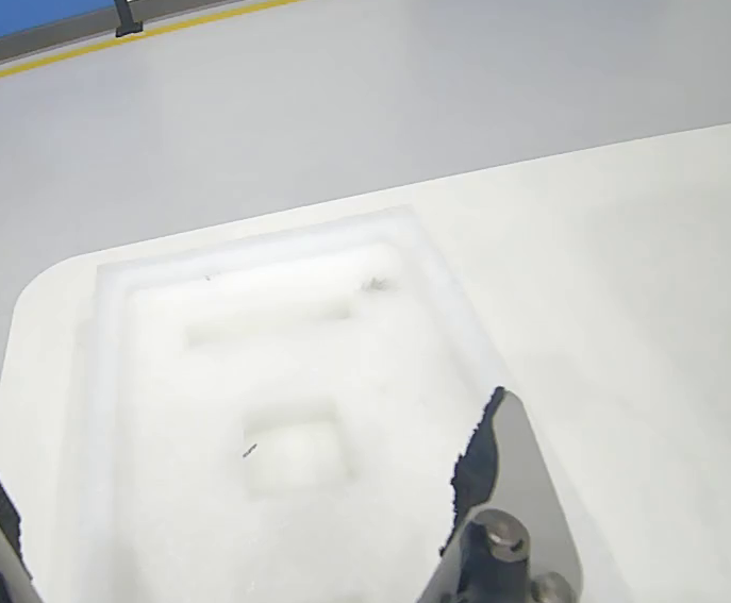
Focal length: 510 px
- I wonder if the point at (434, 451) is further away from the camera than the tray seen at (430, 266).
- No.
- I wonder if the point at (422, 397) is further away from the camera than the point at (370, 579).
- Yes.
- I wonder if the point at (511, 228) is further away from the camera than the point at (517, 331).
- Yes.
